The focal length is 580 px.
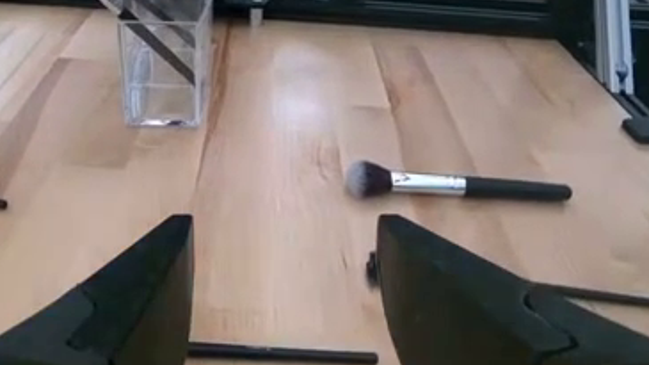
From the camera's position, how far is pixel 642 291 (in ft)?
1.104

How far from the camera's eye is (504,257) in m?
0.340

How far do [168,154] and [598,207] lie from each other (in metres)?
0.276

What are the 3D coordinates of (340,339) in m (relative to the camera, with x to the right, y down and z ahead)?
(0.006, 0.072, 0.277)

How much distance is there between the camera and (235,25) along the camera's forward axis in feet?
1.813

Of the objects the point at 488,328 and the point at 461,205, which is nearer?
the point at 488,328

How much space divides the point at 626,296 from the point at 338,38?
1.097ft

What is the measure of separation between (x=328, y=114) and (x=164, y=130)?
12.4 centimetres

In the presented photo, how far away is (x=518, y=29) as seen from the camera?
2.006ft

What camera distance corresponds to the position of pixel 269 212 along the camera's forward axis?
0.340 meters

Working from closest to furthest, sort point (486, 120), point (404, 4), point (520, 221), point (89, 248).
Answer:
point (89, 248)
point (520, 221)
point (486, 120)
point (404, 4)

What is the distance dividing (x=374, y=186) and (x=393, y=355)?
11.7cm

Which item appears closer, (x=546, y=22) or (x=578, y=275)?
(x=578, y=275)

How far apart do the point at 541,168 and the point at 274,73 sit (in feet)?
0.704

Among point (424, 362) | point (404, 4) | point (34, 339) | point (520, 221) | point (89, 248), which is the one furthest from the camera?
point (404, 4)

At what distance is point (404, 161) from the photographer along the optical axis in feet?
1.324

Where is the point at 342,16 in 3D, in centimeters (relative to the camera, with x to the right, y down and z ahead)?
(1.7, -16.8, 58.4)

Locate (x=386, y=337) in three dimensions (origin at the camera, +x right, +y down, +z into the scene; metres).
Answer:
(0.028, 0.072, 0.282)

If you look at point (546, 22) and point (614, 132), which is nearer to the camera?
point (614, 132)

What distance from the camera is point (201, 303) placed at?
0.914 feet

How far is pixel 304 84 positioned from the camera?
18.67 inches

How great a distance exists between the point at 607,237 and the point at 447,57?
24.0 cm

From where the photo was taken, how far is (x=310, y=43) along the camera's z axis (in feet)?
1.777
